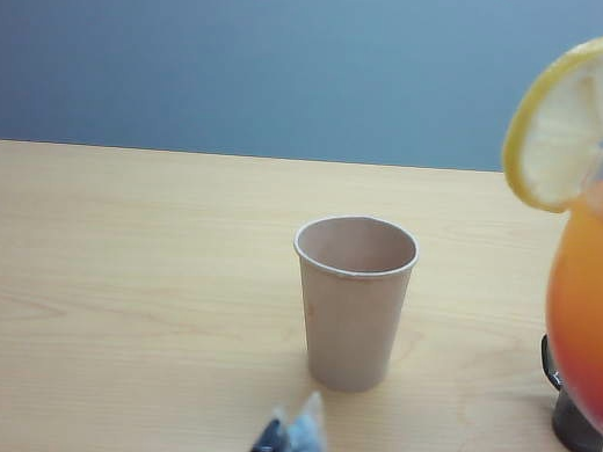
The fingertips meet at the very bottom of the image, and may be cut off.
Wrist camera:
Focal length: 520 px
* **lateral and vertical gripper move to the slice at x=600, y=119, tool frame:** 8 cm to the right; 3 cm up
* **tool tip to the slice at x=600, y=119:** 12 cm
